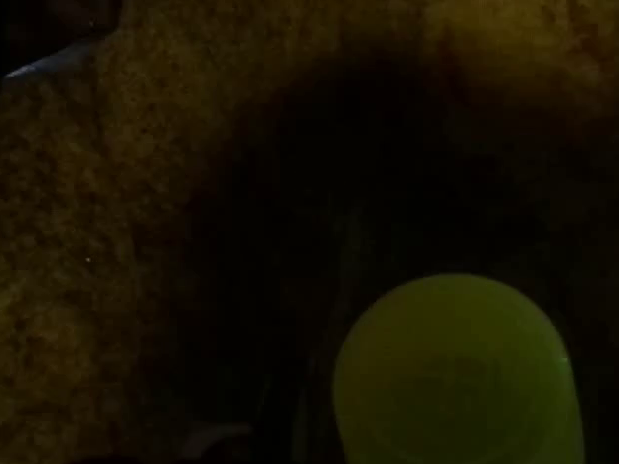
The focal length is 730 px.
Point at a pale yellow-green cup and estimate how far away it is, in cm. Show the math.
Location: (454, 385)
Endpoints: (337, 421), (577, 402)
Size in the image = sqrt((577 - 337)^2 + (421 - 402)^2) = 241 px
Physical size ≈ 5.7 cm
Distance = focal length * physical size / size in the image = 730 * 5.7 / 241 = 17.3 cm
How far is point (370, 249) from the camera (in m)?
0.289
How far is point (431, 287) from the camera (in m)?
0.183
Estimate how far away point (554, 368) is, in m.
0.171
